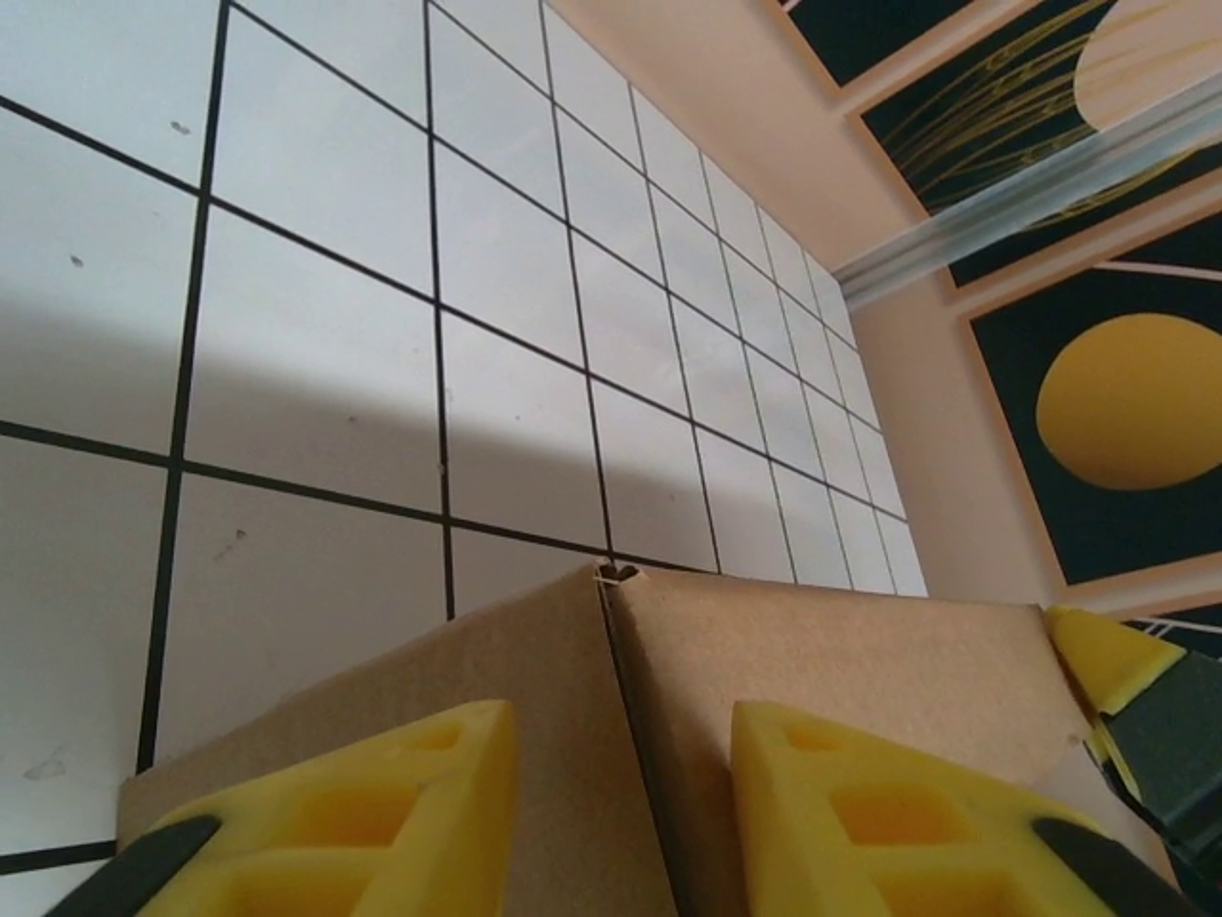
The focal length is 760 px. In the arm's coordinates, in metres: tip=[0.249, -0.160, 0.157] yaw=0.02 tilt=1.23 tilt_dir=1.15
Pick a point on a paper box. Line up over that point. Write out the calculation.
Paper box: pixel (631, 669)
Where the gripper would land: (618, 737)
Gap right in the image ≈ 0.000 m
Gap up in the image ≈ 0.008 m
Image right, in the arm's axes = (cos(yaw), sin(yaw)) = (cos(0.02), sin(0.02)) = (1.000, 0.020)
Image up, in the arm's axes = (-sin(yaw), cos(yaw)) = (-0.020, 1.000)
Move = gap right × image right + gap up × image up = 0.000 × (1.000, 0.020) + 0.008 × (-0.020, 1.000) = (0.000, 0.008) m
New position = tip + move = (0.249, -0.160) + (0.000, 0.008) = (0.249, -0.152) m
Distance to move = √(0.000² + 0.008²) = 0.008 m
Lined up before moving (within 0.02 m)? 0.008 < 0.02, so yes
